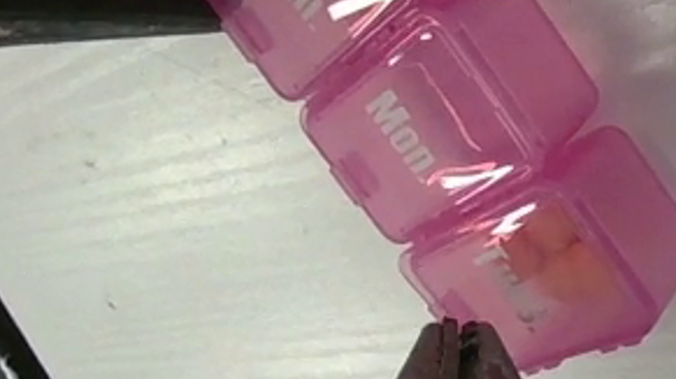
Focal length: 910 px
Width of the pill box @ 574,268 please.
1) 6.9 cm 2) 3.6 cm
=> 2
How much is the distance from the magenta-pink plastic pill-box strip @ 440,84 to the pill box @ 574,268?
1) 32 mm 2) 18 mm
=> 1
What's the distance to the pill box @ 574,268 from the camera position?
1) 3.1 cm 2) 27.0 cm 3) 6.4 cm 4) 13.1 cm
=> 4
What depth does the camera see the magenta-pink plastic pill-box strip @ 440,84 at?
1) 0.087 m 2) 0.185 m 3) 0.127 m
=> 3
